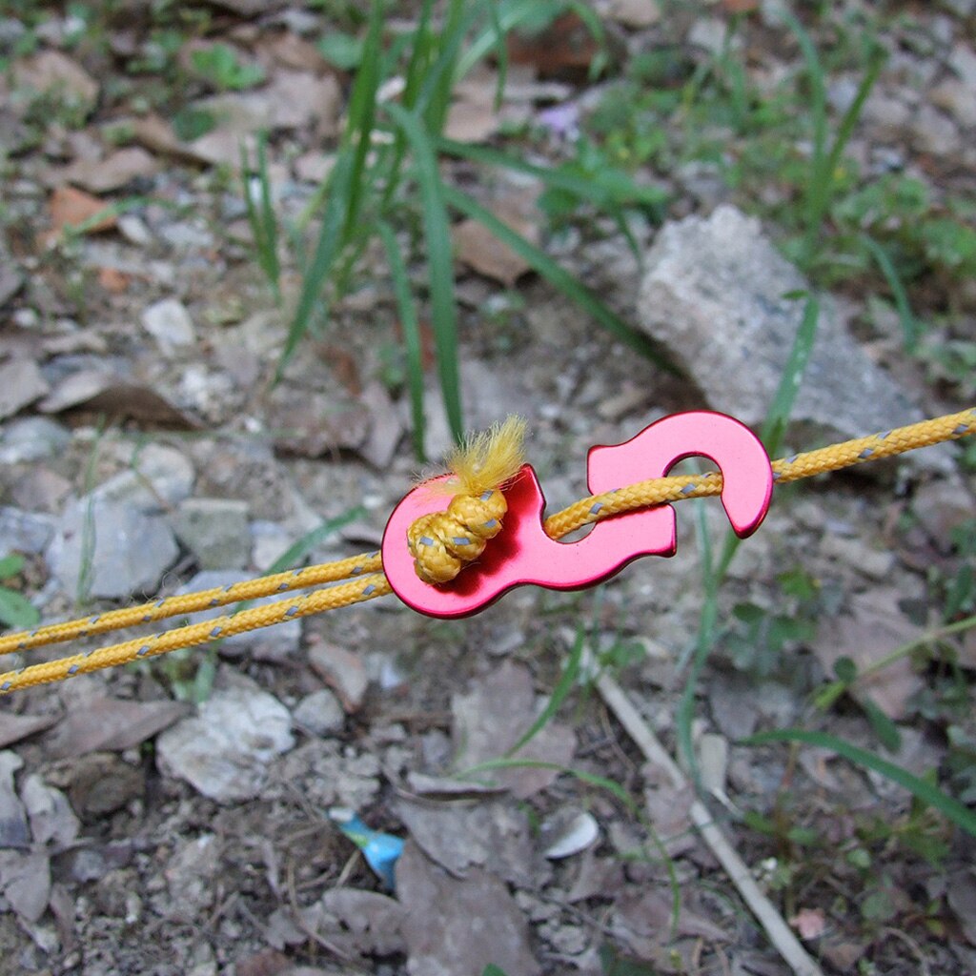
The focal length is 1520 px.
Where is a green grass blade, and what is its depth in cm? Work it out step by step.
Pixel: (734, 541)
Opposite edges: (695, 780), (812, 295)
Size in pixels = sqrt((812 - 695)^2 + (780 - 295)^2) = 499 px
Actual size ≈ 10.4 cm
Depth = focal length * actual size / size in pixels = 1520 * 10.4 / 499 = 31.7 cm
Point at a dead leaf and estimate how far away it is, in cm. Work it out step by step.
Pixel: (115, 401)
Opposite edges: (54, 390), (197, 424)
Size in pixels = sqrt((197 - 54)^2 + (424 - 390)^2) = 147 px
Actual size ≈ 3.4 cm
Depth = focal length * actual size / size in pixels = 1520 * 3.4 / 147 = 35.2 cm
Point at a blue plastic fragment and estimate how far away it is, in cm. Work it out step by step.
Pixel: (371, 844)
Opposite edges: (336, 808), (396, 885)
Size in pixels = sqrt((396 - 336)^2 + (885 - 808)^2) = 98 px
Actual size ≈ 1.9 cm
Depth = focal length * actual size / size in pixels = 1520 * 1.9 / 98 = 29.5 cm
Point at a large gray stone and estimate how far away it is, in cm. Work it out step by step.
Pixel: (757, 331)
Opposite edges: (653, 245), (889, 429)
Size in pixels = sqrt((889 - 653)^2 + (429 - 245)^2) = 299 px
Actual size ≈ 7.2 cm
Depth = focal length * actual size / size in pixels = 1520 * 7.2 / 299 = 36.6 cm
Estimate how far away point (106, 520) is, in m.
0.327
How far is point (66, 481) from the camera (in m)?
0.336
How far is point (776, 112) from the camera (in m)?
0.445
